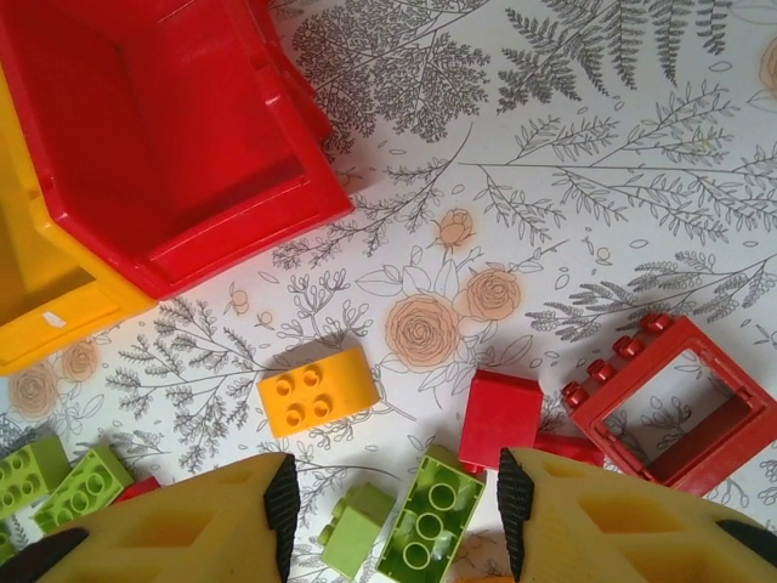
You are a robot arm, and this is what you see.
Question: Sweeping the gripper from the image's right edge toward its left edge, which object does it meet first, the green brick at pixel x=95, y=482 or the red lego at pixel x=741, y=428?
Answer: The red lego

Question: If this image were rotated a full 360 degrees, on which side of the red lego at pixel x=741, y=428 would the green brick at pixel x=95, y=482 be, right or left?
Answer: Left

